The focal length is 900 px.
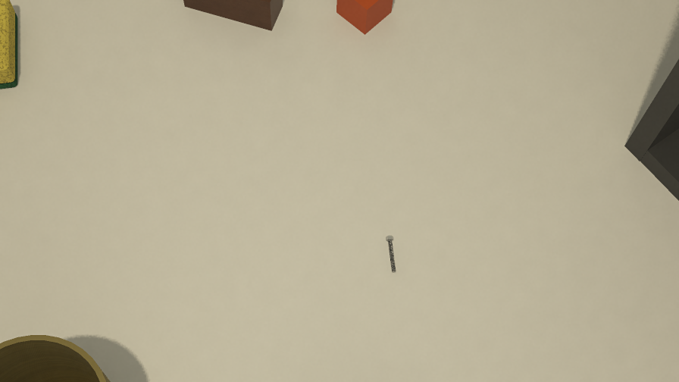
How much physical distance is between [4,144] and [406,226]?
293 millimetres

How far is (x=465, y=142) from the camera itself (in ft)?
2.159

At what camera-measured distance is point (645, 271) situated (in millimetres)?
616

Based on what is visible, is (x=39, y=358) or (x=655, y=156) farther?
(x=655, y=156)

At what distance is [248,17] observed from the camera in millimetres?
693

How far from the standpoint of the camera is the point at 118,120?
65.9 centimetres

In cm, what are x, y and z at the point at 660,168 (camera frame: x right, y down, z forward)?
(22.7, -1.6, 63.9)

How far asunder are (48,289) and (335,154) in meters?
0.217

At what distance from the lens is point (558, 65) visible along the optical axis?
691 mm

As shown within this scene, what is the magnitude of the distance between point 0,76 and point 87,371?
0.801 ft

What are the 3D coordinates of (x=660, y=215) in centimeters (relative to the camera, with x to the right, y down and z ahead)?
(22.6, 1.7, 63.6)

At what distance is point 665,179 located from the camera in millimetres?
641

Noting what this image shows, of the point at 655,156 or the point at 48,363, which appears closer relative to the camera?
the point at 48,363

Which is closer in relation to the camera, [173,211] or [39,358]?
[39,358]

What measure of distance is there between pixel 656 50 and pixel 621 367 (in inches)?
10.21

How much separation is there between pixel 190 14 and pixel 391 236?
0.796ft

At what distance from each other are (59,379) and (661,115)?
0.427 meters

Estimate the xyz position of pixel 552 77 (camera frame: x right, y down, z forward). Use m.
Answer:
(0.162, -0.086, 0.686)

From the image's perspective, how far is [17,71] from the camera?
0.674 m

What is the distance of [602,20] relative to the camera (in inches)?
28.02

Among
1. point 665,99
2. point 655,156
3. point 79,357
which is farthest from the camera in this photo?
point 655,156

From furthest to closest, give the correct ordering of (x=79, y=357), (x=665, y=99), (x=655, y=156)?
(x=655, y=156) → (x=665, y=99) → (x=79, y=357)

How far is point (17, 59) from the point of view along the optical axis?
679 mm
